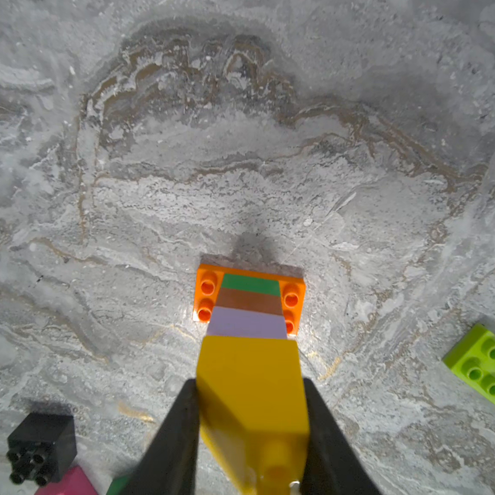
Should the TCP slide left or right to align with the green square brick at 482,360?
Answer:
right
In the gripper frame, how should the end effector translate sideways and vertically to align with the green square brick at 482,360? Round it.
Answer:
right 14 cm, then down 5 cm
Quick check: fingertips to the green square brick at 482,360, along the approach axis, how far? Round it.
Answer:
6 cm
